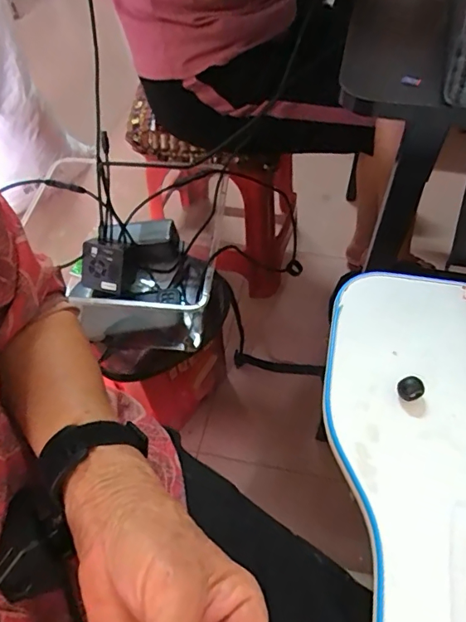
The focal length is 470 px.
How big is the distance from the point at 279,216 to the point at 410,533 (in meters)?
1.206

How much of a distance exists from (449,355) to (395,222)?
0.587 meters

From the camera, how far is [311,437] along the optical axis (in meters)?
0.992

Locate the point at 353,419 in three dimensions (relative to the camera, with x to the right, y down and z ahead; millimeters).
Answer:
(85, 76, 331)

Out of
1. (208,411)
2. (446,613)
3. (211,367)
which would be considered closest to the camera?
(446,613)

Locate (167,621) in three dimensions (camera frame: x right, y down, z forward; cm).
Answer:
(-2.7, 12.8, 19.3)

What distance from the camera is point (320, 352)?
143.1 cm

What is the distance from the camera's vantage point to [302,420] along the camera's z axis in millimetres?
1018

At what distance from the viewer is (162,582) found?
20.1 centimetres

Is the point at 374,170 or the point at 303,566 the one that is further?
the point at 374,170

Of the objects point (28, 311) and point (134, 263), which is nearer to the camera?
point (28, 311)

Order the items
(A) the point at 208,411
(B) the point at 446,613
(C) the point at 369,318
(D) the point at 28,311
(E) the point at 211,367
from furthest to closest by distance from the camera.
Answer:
(A) the point at 208,411 → (E) the point at 211,367 → (C) the point at 369,318 → (D) the point at 28,311 → (B) the point at 446,613

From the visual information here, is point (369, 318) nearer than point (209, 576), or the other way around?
point (209, 576)

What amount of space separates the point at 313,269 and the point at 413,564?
1.095 meters

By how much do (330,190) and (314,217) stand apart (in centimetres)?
15.0

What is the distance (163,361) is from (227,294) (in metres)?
0.218

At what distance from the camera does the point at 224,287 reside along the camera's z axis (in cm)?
87.3

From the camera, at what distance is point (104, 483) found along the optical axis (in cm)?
26.1

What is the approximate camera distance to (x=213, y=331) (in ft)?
2.925

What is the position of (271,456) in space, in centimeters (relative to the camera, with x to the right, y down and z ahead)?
(8.1, 30.7, 98.9)

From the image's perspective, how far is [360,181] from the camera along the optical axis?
109.0 centimetres

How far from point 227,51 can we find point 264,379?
2.189 feet

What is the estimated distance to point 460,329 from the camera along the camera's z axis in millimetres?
376
